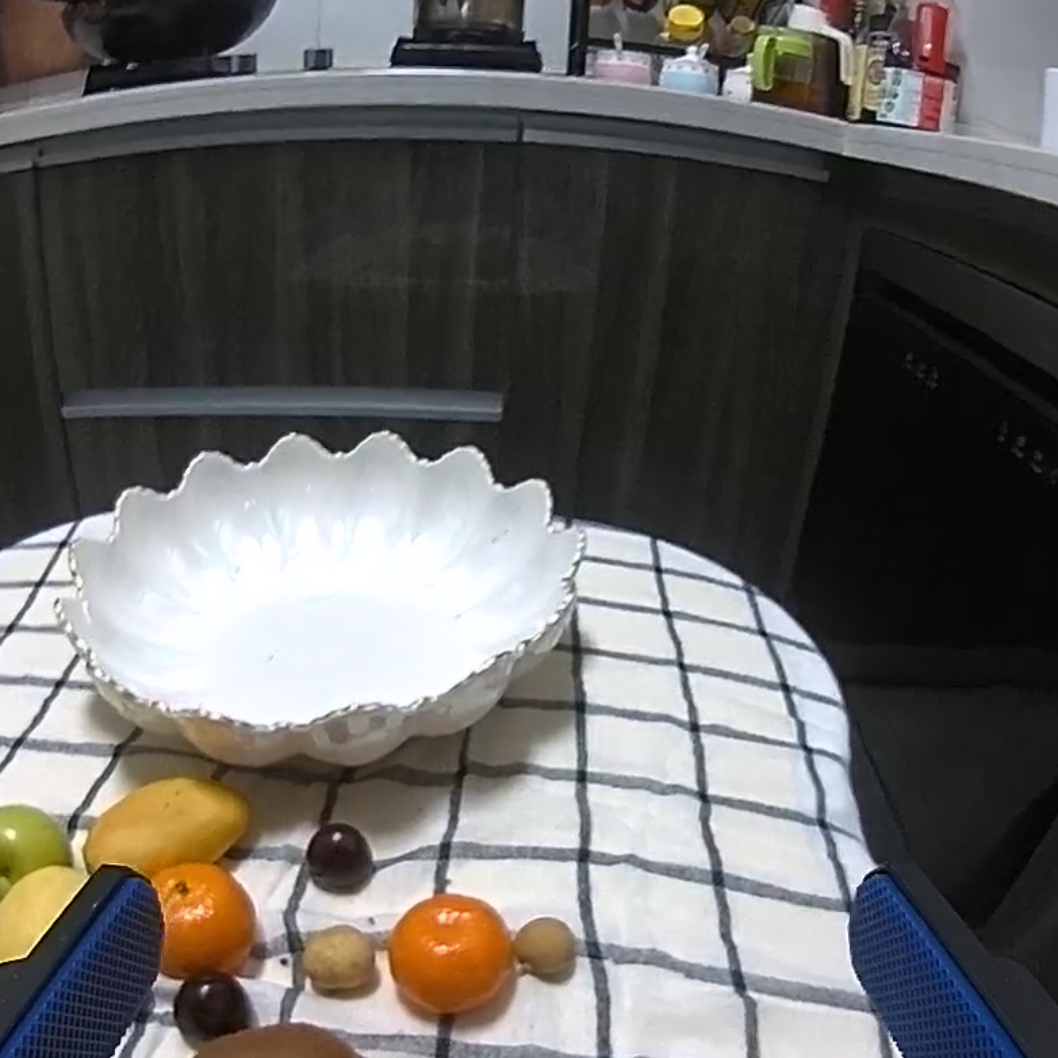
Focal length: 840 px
The orange at x=451, y=955 is where the green apple has to end up. Which way does it move, left or right?
A: right
B: left
-> A: right
Is the orange at x=451, y=955 less than 1.8 cm in width?
A: No
B: Yes
-> A: No
Camera-relative depth: does the white scalloped bowl at x=338, y=606 move closer or farther to get to the green apple?
A: farther
B: closer
-> B: closer
Camera-relative depth: does the white scalloped bowl at x=338, y=606 move closer or farther to get to the orange at x=451, y=955?
A: closer
B: farther
-> A: closer
Compared with the green apple, is the white scalloped bowl at x=338, y=606 further right or left in the photo?
A: left
B: right
-> B: right
Where is the white scalloped bowl at x=338, y=606 vertically in the frame compared to the orange at x=451, y=955, up or down?
A: up
B: down
-> A: up
Compared to the green apple, which way vertically is the white scalloped bowl at x=338, y=606 in the image, down or up?
A: down
B: up
-> B: up
